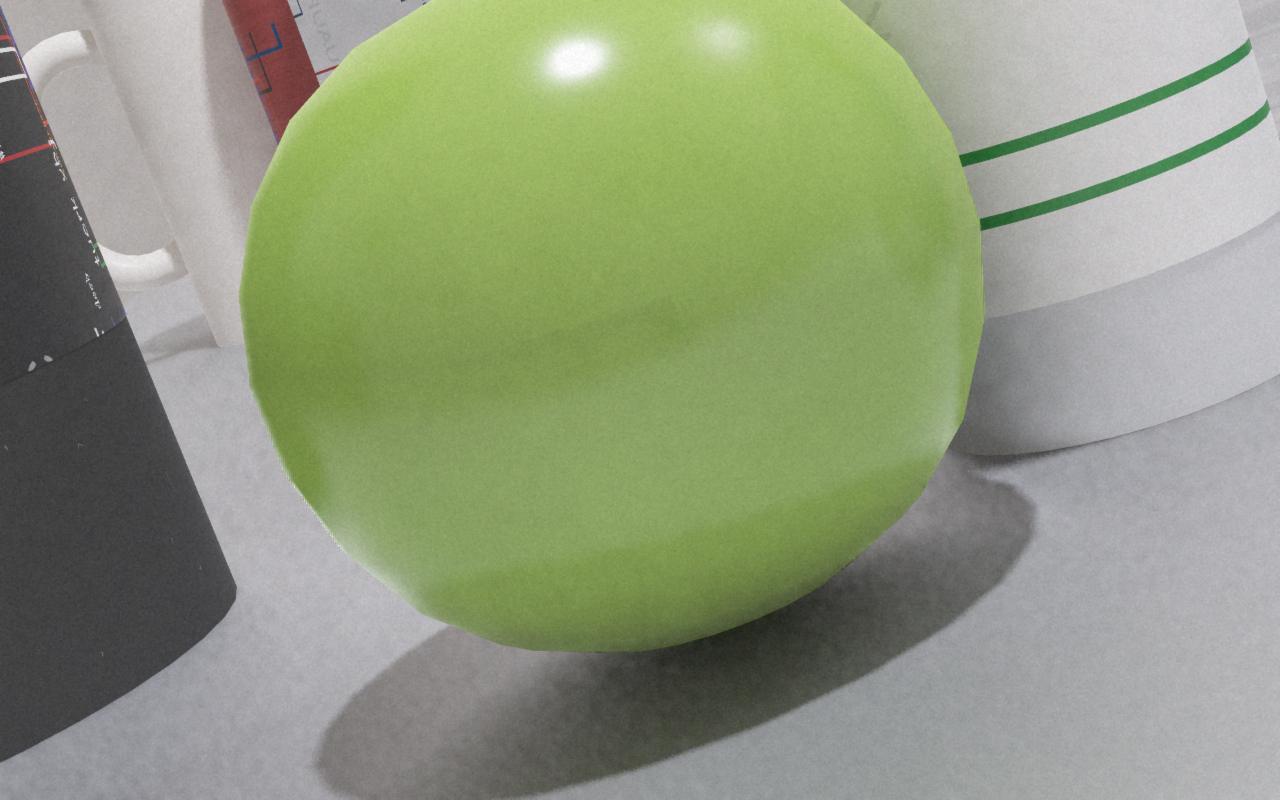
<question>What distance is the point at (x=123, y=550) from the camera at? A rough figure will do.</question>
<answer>26cm</answer>
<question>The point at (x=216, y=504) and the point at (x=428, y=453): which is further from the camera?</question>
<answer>the point at (x=216, y=504)</answer>
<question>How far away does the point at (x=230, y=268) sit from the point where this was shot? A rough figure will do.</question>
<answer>58cm</answer>
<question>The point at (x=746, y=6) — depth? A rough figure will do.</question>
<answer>18cm</answer>
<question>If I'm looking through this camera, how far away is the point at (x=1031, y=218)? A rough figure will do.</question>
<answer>22cm</answer>
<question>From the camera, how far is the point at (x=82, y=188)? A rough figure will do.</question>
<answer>299cm</answer>
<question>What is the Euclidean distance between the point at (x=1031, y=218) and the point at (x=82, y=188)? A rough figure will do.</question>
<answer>290cm</answer>
